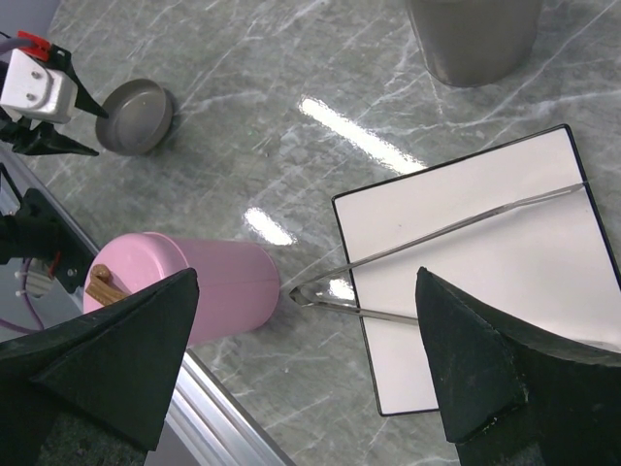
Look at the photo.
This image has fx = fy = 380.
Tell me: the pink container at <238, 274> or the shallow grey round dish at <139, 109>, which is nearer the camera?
The pink container.
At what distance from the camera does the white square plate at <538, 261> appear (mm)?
317 millimetres.
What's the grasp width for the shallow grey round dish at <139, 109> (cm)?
11.4 centimetres.
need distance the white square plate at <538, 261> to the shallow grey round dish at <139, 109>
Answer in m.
0.532 metres.
